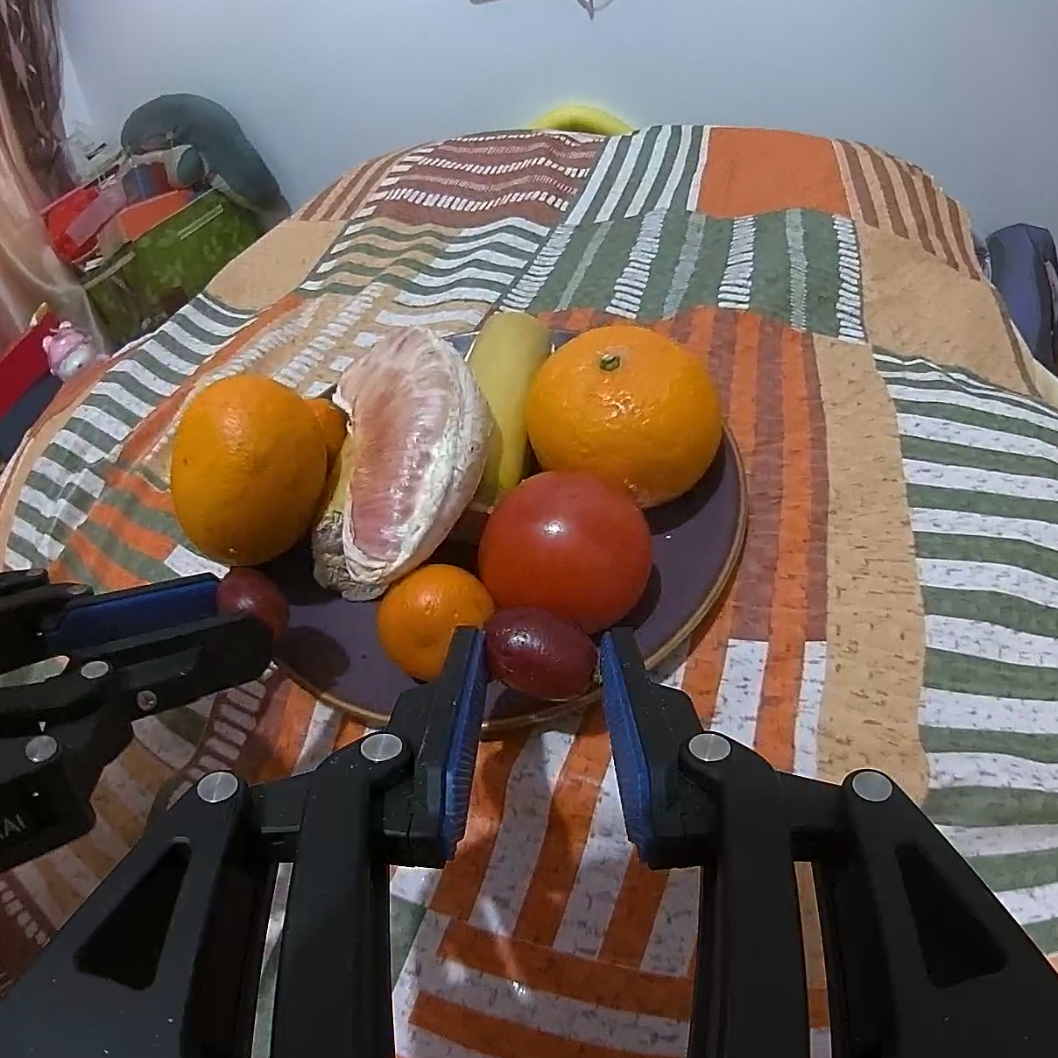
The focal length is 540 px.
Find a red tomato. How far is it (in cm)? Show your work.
Location: (565, 545)
Edges: (486, 525), (650, 571)
Size in the image = √((650 − 486)² + (571 − 525)²) = 170 px
Actual size ≈ 4.6 cm
Depth = focal length × actual size ÷ size in the image = 540 × 4.6 ÷ 170 = 14.6 cm
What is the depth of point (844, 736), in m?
0.119
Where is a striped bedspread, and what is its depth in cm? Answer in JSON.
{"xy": [945, 608], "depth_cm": 13.6}
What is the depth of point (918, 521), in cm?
16.0
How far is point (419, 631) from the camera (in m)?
0.137
